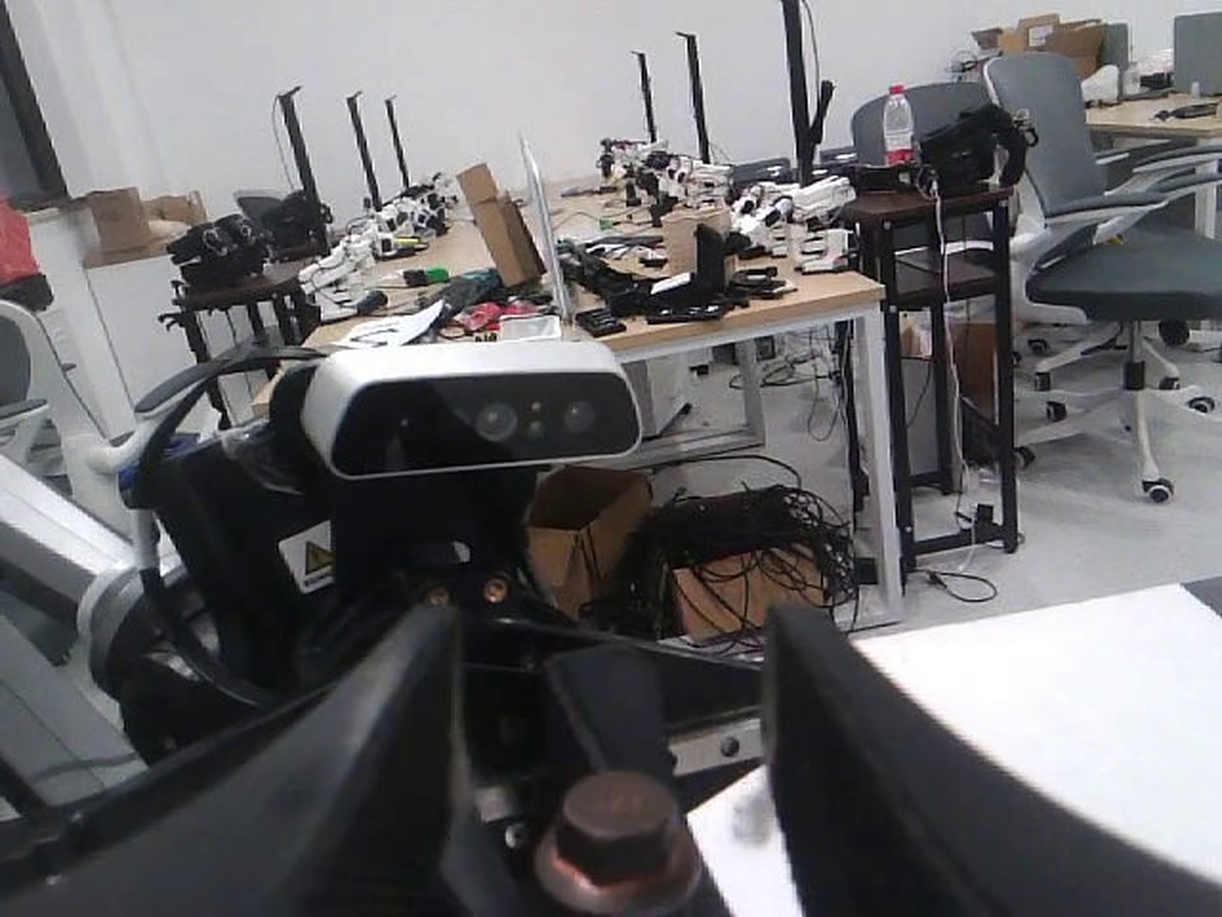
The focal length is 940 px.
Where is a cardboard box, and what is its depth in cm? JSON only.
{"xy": [715, 593], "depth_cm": 198.0}
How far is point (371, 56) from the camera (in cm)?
437.5
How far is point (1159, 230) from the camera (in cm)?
280.3
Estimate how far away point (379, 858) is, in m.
0.083
